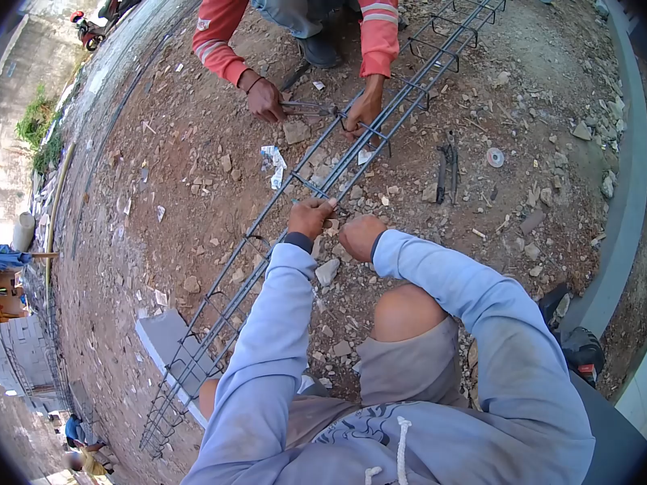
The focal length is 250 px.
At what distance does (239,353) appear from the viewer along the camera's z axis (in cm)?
28.4

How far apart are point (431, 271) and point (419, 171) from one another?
1.323ft

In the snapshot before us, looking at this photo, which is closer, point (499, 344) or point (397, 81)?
point (499, 344)

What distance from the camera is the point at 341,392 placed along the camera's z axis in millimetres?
661

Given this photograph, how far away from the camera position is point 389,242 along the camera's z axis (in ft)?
1.250

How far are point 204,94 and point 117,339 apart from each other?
1.410 m

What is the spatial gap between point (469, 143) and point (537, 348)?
610 mm

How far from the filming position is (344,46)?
0.675 metres

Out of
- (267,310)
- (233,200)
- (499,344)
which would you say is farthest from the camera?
(233,200)

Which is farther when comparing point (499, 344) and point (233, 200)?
point (233, 200)

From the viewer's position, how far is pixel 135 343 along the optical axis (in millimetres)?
952

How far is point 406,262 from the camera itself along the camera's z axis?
35.5cm

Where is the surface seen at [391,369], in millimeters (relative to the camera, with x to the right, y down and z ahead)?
(100, 187, 326)

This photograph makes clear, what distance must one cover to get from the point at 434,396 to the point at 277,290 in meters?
0.295

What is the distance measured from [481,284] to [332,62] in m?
0.756

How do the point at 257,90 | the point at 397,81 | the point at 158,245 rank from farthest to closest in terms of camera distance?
the point at 158,245 > the point at 397,81 > the point at 257,90

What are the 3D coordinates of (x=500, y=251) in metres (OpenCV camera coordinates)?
(0.483, 0.024, 0.558)

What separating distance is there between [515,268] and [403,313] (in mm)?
484

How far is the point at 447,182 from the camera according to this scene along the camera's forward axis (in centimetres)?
60.6

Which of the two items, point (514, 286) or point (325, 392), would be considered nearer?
point (514, 286)

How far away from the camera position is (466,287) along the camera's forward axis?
0.269m

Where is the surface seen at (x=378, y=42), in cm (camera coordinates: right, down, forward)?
(11.5, -42.7, 39.6)

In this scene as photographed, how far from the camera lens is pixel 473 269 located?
10.79 inches
